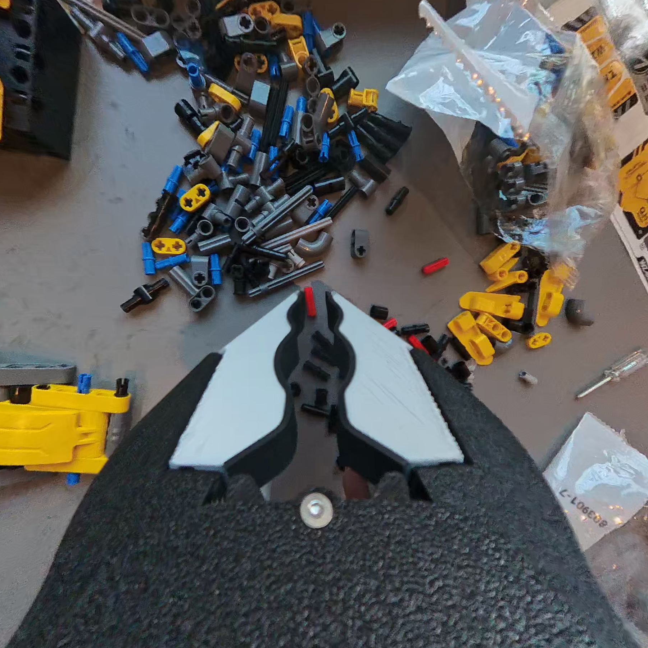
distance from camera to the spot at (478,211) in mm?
172 millimetres.
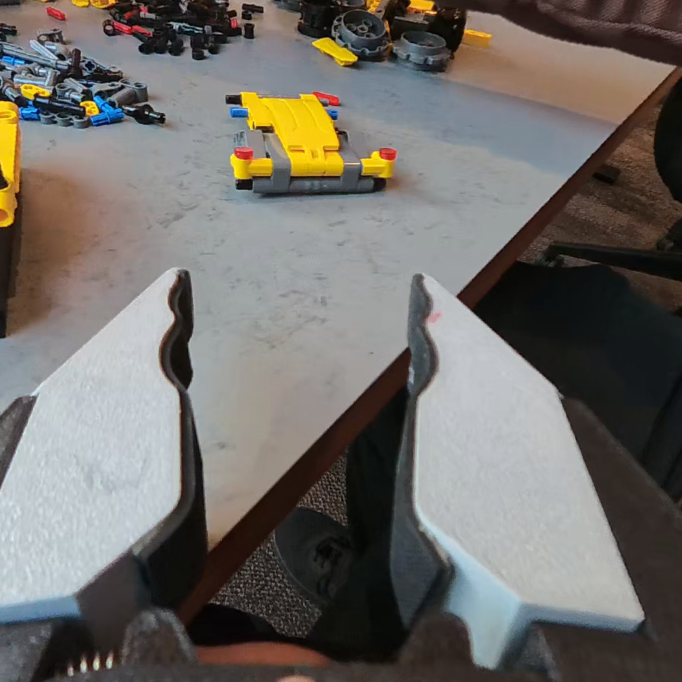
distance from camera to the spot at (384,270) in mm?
219 millimetres.
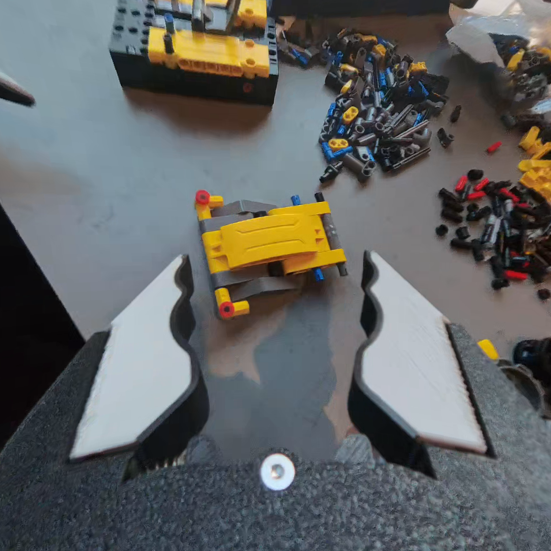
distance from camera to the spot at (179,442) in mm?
68 millimetres.
